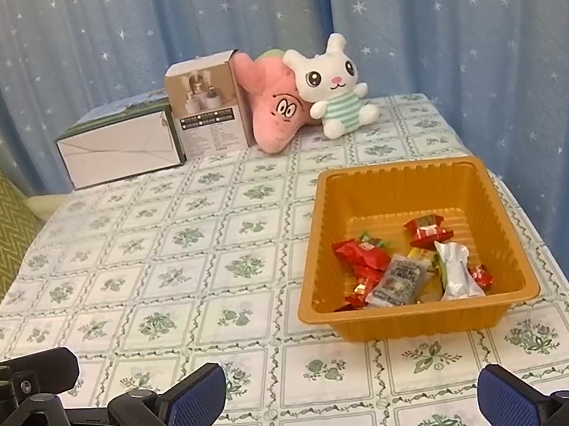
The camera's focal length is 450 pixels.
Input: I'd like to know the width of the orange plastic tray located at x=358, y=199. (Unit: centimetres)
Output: 21.2
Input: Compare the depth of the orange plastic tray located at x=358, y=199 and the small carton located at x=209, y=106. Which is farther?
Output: small carton
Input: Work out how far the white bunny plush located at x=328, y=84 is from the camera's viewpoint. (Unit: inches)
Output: 29.2
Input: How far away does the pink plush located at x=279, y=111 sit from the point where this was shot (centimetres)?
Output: 78.2
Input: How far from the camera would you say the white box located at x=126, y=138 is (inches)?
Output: 30.2
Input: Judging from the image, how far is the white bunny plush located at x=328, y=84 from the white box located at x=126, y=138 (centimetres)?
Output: 40.4
